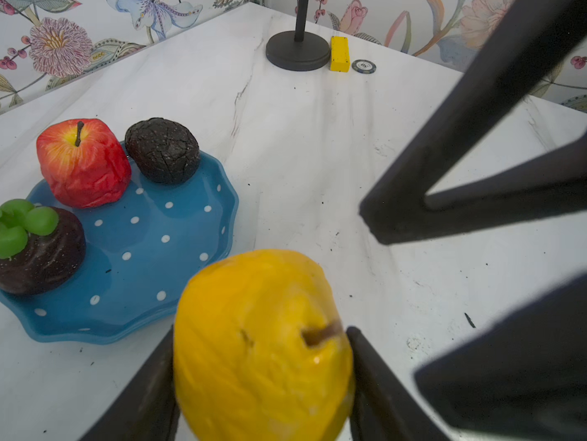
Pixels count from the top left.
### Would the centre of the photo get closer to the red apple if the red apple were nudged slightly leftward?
no

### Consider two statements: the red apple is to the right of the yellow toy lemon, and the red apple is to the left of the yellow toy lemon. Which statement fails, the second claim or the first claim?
the first claim

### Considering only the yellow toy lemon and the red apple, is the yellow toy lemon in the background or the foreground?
the foreground

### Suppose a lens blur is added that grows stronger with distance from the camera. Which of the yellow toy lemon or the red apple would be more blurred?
the red apple

